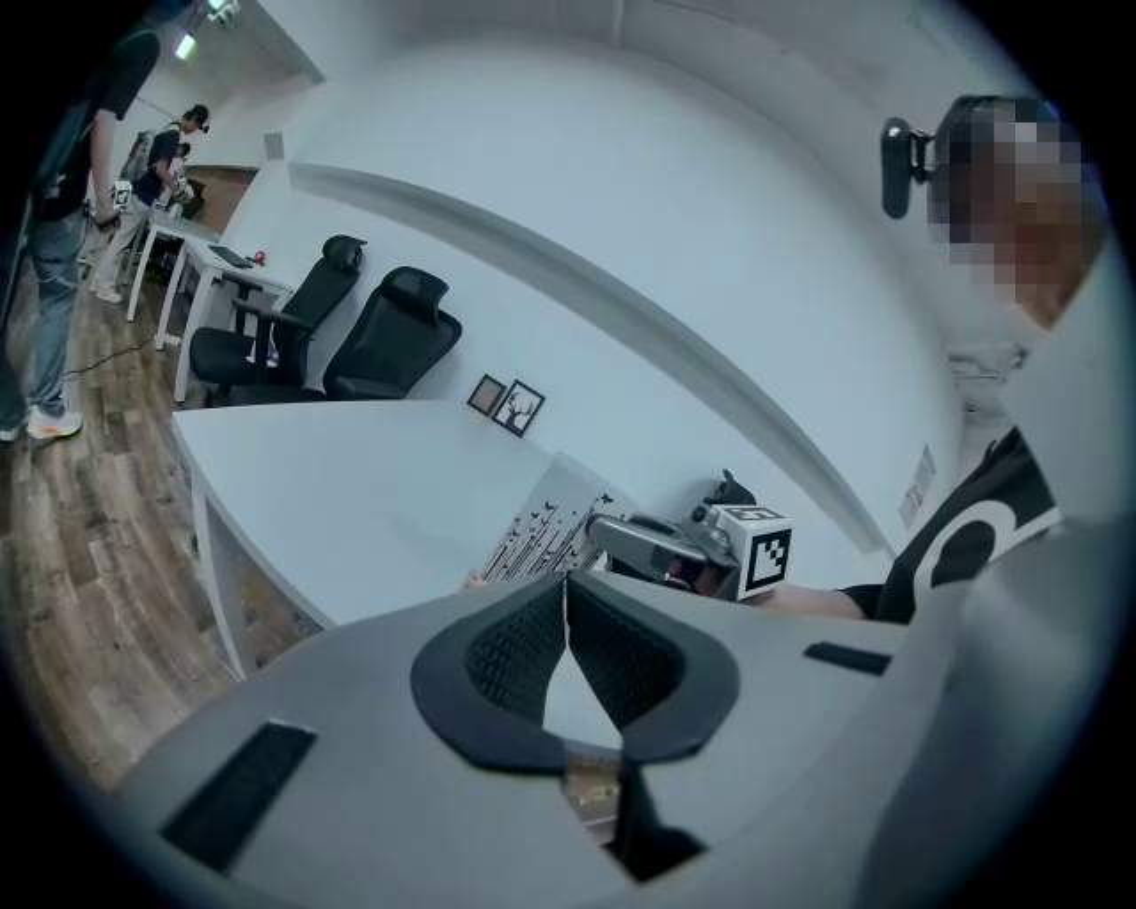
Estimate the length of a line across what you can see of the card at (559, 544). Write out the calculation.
Physical size ≈ 7.5 cm
Edges: (517, 515), (585, 561)
Apparent size = sqrt((585 - 517)^2 + (561 - 515)^2) = 82 px
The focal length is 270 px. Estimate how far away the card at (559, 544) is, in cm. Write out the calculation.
Distance from the camera = focal length * physical size / apparent size = 270 * 7.5 / 82 = 24.7 cm
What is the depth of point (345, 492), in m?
0.28
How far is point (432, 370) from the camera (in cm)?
107.9
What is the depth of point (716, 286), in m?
0.85
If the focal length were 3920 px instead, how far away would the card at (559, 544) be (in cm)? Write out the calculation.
Distance from the camera = focal length * physical size / apparent size = 3920 * 7.5 / 82 = 358.5 cm
